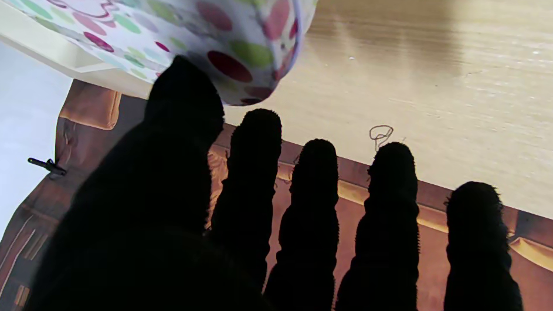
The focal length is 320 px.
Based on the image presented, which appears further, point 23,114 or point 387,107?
point 23,114

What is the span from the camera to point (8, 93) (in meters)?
0.877

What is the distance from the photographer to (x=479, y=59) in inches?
6.65

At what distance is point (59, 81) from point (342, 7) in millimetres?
1078

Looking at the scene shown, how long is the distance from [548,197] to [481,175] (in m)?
0.065

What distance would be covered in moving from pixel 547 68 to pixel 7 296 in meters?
1.114

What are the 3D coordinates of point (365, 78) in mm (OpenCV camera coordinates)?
(65, -57, 235)

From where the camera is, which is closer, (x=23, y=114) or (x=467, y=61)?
(x=467, y=61)

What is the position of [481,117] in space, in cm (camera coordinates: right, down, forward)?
(14.3, -2.7, 22.7)

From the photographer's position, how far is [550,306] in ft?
1.564

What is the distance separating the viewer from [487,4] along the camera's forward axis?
13.4 cm

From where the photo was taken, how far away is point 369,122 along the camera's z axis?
32.8 centimetres

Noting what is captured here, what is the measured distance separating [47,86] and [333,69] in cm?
103.4

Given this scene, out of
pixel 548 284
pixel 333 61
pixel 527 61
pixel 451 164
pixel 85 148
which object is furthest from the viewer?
pixel 85 148

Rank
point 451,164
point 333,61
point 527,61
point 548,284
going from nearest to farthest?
1. point 527,61
2. point 333,61
3. point 451,164
4. point 548,284

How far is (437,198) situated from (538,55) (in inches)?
16.95

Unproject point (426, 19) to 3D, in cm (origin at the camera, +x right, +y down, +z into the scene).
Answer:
(7.3, -6.6, 15.6)

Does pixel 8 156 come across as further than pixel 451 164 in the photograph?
Yes

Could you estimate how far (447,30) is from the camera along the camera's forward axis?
6.20 inches

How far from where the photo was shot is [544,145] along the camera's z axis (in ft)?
0.757

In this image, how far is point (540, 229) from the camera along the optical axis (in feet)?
1.628

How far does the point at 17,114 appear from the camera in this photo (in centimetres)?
90.5

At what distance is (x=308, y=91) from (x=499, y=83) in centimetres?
15.8
